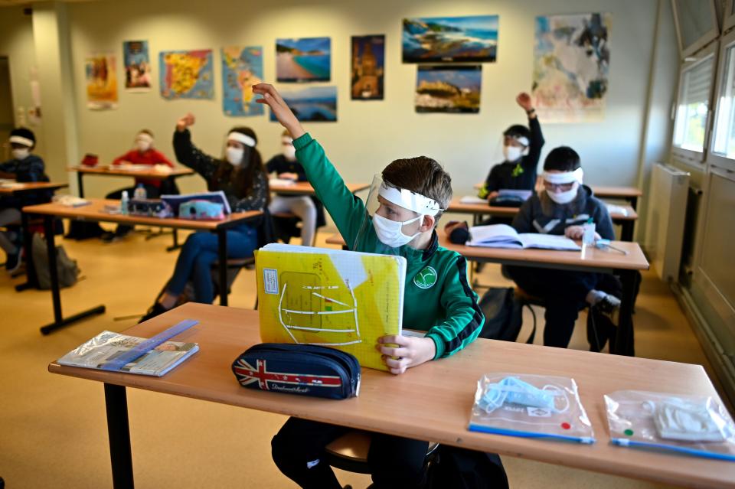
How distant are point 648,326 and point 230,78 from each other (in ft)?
17.1

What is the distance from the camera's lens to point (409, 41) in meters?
5.91

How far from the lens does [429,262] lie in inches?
57.3

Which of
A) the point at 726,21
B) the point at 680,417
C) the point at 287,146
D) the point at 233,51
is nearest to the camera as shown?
the point at 680,417

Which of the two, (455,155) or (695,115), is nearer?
(695,115)

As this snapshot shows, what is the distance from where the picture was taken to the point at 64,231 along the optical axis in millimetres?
6137

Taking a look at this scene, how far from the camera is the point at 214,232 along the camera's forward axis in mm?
3068

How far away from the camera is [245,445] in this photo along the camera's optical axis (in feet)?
7.12

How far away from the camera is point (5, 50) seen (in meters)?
7.82

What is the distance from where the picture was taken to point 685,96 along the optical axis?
487 centimetres

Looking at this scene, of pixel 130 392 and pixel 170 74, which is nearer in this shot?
pixel 130 392

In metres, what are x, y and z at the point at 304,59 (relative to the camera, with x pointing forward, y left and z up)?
(6.32, 0.71, 2.07)

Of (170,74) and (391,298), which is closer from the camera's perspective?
(391,298)

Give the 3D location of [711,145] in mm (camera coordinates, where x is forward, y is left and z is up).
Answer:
(3434, -2093, 605)

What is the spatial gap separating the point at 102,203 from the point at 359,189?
1.84 metres

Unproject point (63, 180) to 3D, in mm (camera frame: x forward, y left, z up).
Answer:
(7633, 4115, 859)

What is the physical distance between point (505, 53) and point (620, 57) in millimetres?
1064

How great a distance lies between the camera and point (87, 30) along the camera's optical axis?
24.0 ft

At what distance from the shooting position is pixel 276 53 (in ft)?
21.1

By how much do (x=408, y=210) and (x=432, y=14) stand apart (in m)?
4.98

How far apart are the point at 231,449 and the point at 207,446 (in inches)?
3.8

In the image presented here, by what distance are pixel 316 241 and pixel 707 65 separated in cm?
365

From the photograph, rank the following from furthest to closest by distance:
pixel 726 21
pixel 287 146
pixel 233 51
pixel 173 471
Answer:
pixel 233 51 > pixel 287 146 > pixel 726 21 > pixel 173 471
